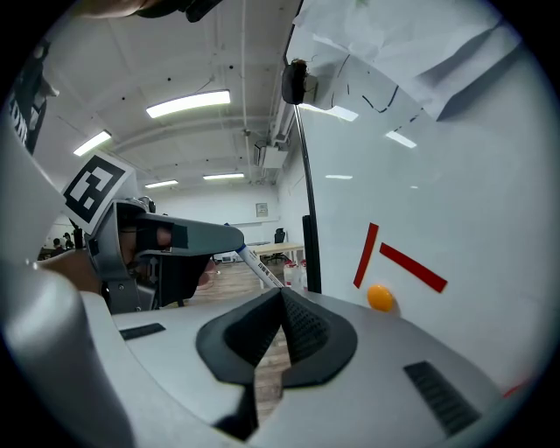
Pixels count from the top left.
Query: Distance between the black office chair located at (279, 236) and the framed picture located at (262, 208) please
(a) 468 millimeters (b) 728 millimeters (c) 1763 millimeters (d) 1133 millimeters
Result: d
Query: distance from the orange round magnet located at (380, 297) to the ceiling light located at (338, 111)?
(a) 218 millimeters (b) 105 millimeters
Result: a
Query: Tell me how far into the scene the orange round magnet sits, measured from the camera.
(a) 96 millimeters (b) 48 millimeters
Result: a
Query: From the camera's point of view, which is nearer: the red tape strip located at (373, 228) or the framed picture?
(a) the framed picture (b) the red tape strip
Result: b
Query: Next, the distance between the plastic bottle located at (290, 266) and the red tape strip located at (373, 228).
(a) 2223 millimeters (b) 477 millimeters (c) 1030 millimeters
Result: a
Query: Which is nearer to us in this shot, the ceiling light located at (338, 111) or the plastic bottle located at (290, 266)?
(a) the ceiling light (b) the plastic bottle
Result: a
